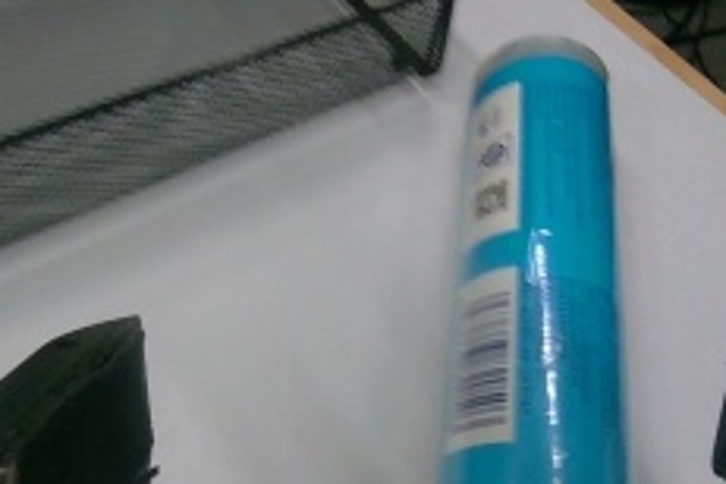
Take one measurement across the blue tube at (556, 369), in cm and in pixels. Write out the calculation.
Actual size ≈ 5.0 cm
Edges: (454, 372), (621, 368)
Size in the image = √((621 − 454)² + (372 − 368)²) = 167 px
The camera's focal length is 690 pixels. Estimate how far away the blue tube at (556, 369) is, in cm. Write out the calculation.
Distance from the camera = focal length × actual size ÷ size in the image = 690 × 5.0 ÷ 167 = 20.7 cm
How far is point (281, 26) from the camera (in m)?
0.353
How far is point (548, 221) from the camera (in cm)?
23.0
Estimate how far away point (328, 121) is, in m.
0.323
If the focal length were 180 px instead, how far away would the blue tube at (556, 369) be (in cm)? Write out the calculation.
Distance from the camera = focal length × actual size ÷ size in the image = 180 × 5.0 ÷ 167 = 5.4 cm
